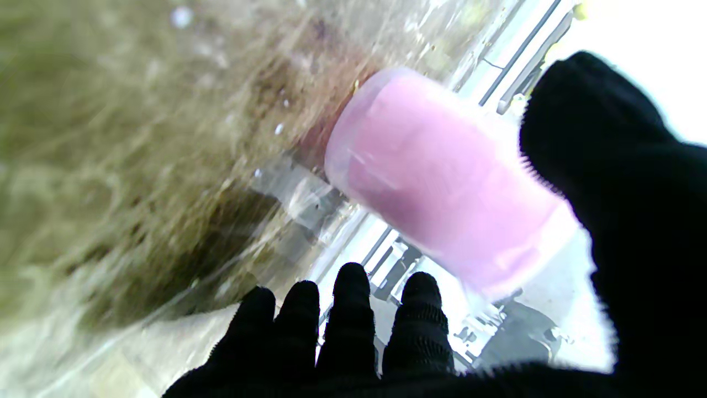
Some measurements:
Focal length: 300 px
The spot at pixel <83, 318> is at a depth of 6.9 centimetres.
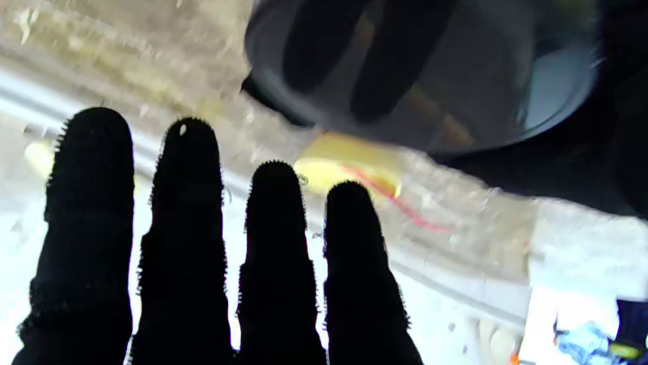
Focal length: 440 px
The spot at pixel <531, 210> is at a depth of 47.0 centimetres.
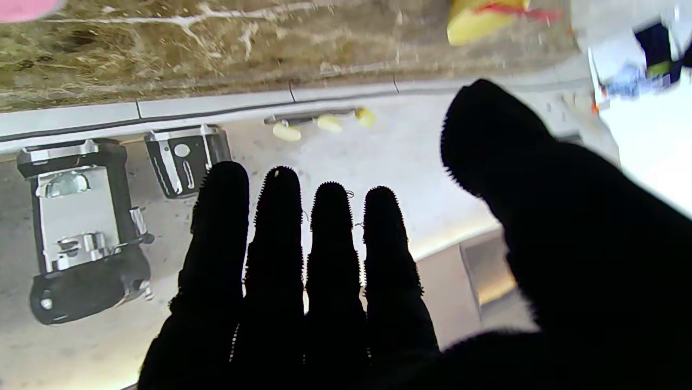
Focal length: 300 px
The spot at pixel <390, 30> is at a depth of 40.2 centimetres.
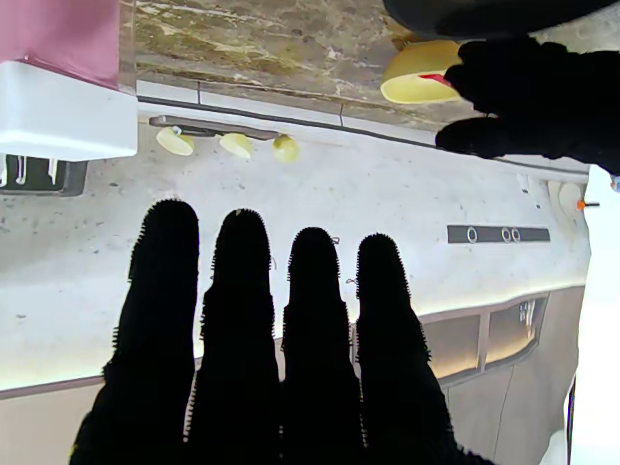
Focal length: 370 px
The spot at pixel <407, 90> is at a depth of 39.1 centimetres.
